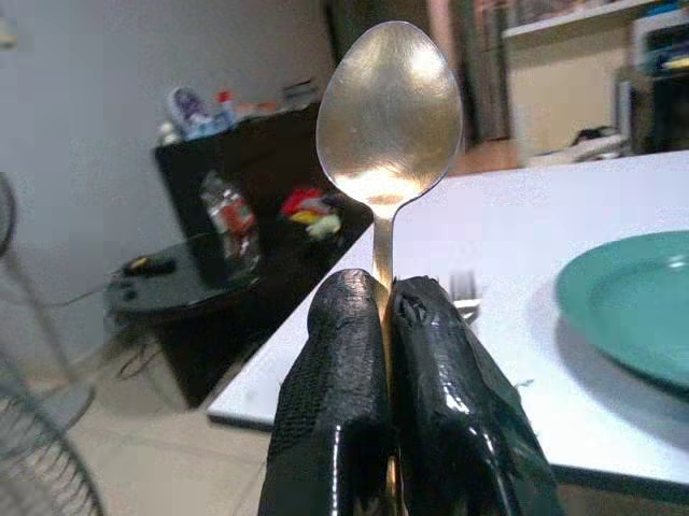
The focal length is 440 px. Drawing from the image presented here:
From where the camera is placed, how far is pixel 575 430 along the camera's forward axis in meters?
0.258

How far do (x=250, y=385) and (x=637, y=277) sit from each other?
1.089ft

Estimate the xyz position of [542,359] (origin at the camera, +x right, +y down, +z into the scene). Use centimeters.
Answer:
(14.0, 7.2, 31.8)

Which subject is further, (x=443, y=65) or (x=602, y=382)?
(x=602, y=382)

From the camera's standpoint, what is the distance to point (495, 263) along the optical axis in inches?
18.59

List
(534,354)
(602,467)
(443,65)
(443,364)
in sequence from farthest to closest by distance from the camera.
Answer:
1. (534,354)
2. (602,467)
3. (443,65)
4. (443,364)

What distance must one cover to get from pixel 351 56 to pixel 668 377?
0.258m

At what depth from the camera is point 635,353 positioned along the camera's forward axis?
0.275 meters

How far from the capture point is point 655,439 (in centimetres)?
24.2

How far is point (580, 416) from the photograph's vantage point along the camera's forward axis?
26.6cm

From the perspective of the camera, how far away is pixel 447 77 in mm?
117

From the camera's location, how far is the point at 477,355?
0.226 feet

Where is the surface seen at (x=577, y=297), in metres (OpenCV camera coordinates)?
(0.173, 0.027, 0.331)

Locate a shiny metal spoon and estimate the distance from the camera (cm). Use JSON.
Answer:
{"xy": [385, 119], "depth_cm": 12.1}

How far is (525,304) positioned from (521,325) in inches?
1.28

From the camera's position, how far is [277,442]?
2.43 inches

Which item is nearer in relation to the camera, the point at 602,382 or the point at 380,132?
the point at 380,132
